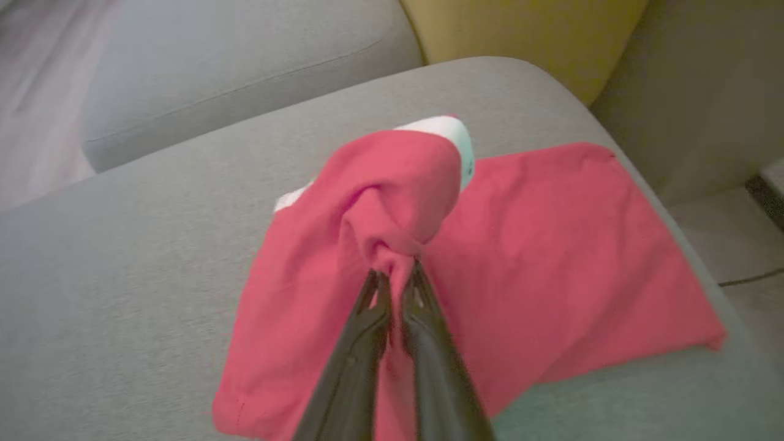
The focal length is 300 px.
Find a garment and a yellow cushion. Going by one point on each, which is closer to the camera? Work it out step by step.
Garment: at (570, 294), depth ≈ 18.0 cm
Yellow cushion: at (565, 34), depth ≈ 39.0 cm
Compare the depths: 18.0 < 39.0
Answer: garment
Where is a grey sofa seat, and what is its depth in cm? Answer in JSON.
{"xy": [129, 248], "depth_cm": 26.4}
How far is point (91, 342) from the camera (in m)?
0.226
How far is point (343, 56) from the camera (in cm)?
41.7
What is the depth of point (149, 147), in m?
0.438
